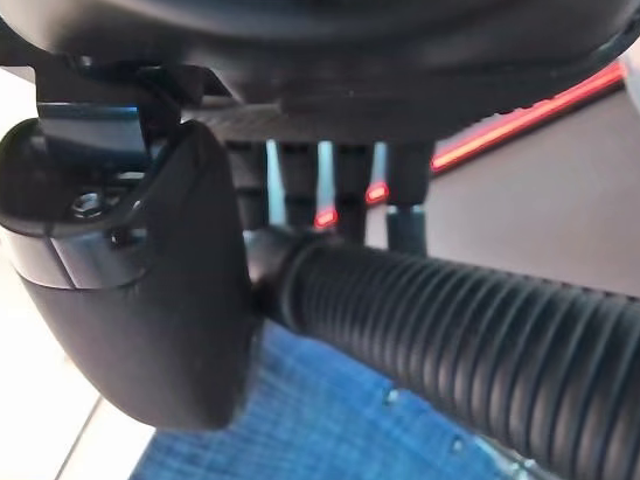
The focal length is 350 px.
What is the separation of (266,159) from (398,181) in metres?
0.05

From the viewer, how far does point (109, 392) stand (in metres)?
0.08

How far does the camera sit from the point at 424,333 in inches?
3.16

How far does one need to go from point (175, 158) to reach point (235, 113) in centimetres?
2.3

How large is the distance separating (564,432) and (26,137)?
0.11 meters

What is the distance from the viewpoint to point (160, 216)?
6.2cm

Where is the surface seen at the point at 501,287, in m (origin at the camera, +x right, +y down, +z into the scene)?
(0.036, 0.010, 0.070)

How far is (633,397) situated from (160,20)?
0.09 m

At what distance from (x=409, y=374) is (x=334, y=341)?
21 millimetres

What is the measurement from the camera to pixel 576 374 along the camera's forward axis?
6.2cm

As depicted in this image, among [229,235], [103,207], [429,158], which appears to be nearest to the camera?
[103,207]

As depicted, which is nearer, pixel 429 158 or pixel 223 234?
pixel 223 234

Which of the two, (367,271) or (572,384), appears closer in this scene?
(572,384)

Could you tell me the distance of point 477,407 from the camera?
7.6 centimetres

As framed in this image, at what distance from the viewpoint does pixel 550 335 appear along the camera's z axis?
2.44 inches

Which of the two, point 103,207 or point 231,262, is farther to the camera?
point 231,262

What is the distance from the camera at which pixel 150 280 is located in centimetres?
6.4

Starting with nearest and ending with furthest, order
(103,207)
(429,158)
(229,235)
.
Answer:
(103,207) < (229,235) < (429,158)

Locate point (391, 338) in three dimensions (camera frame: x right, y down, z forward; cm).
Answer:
(1.8, 2.5, 8.9)

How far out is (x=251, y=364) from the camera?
0.320 ft

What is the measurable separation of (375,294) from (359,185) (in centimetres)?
5.9

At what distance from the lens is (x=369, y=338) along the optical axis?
9.3 cm

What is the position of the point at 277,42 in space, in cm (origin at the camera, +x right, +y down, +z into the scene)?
(-0.6, -2.8, 5.1)
